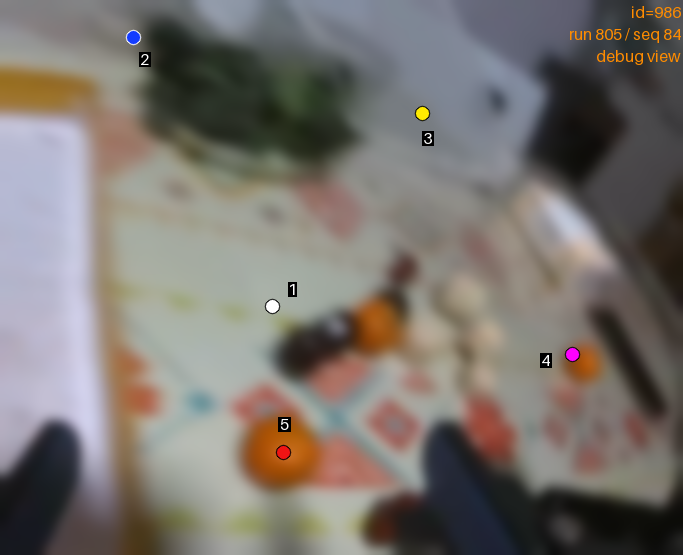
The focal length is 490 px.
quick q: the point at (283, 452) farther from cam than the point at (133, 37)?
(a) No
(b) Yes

a

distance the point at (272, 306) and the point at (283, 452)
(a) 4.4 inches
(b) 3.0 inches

a

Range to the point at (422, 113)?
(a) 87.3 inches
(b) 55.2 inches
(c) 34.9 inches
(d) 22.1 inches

d

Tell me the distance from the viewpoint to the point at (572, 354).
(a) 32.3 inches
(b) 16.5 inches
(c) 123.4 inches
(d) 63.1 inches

b

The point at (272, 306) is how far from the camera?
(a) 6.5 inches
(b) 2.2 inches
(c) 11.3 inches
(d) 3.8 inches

c

